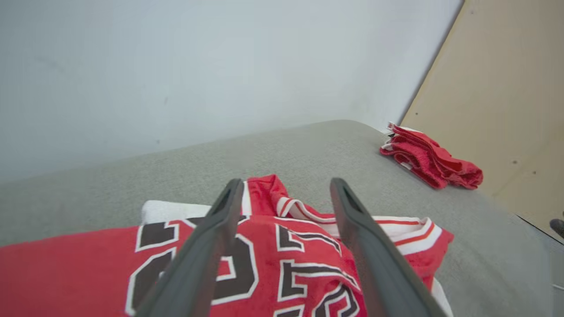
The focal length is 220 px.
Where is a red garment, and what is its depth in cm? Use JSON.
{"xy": [417, 152], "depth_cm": 37.0}
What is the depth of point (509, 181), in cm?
95.9
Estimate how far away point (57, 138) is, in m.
0.38
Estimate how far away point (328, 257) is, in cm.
14.1
